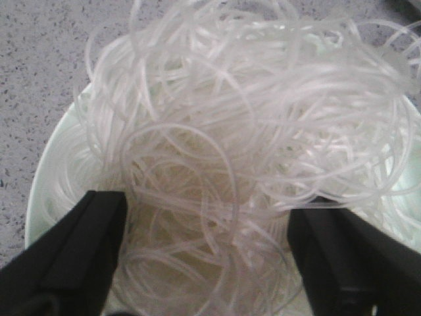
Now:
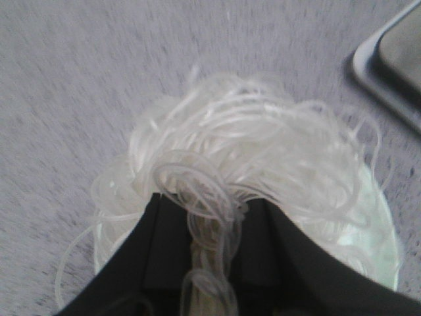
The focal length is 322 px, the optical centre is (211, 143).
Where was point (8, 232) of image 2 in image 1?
out of view
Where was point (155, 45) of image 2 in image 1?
out of view
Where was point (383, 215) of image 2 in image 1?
out of view
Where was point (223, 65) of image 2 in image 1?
out of view
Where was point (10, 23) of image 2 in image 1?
out of view
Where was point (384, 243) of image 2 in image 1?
out of view
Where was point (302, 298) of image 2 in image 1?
on the gripper
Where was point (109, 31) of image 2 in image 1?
out of view
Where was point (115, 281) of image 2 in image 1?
on the gripper
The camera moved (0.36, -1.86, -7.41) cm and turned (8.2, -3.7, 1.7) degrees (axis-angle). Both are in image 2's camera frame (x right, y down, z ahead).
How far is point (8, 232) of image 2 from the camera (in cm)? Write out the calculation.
Same point in image 1: out of view, so can't triangulate
Estimated depth ≈ 25.0 cm
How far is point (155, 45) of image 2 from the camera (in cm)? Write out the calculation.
Same point in image 1: out of view, so can't triangulate
Estimated depth ≈ 31.5 cm
